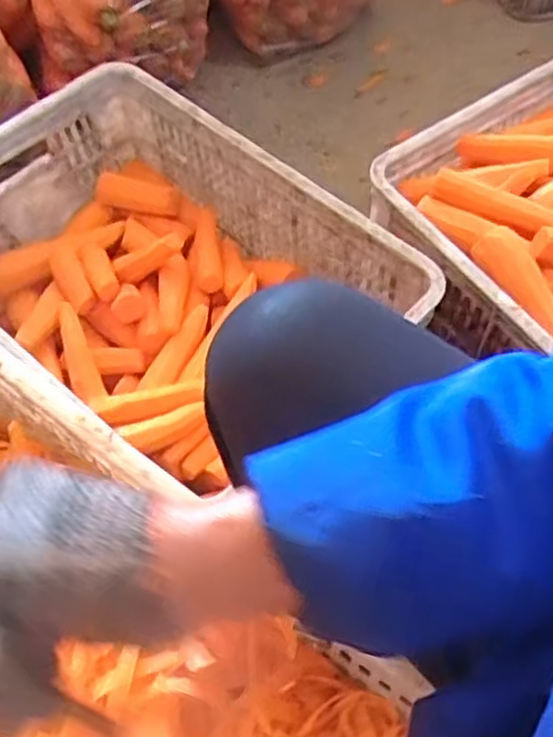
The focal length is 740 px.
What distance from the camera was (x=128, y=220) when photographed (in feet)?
3.320

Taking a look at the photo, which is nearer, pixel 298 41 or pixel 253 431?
pixel 253 431

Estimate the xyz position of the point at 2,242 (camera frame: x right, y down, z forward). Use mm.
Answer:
(-346, -159, 978)

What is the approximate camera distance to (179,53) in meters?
1.285

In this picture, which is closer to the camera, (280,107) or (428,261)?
(428,261)

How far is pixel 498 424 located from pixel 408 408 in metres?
0.046

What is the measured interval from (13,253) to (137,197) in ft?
0.575

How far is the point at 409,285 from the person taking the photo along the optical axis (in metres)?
0.783

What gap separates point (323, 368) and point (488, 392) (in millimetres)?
158

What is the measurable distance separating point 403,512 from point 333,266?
1.942ft

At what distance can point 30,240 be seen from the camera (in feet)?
3.332

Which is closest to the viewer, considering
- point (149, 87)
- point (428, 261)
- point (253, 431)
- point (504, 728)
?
point (504, 728)

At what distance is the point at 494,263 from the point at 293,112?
735mm

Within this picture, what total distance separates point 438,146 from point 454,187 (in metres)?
0.098

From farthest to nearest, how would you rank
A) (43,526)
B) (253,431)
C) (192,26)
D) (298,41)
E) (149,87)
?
(298,41) > (192,26) > (149,87) > (253,431) > (43,526)

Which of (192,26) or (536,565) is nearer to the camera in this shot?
(536,565)

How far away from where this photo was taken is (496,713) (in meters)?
0.352

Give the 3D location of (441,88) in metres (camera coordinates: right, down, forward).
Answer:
(0.320, -0.542, 1.423)

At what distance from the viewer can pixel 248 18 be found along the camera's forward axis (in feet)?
4.495

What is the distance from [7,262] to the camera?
3.256 ft

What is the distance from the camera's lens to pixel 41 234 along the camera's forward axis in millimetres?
1029

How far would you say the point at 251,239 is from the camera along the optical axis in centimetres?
98.1

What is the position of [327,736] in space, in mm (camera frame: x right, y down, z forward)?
(40, 281, 560)
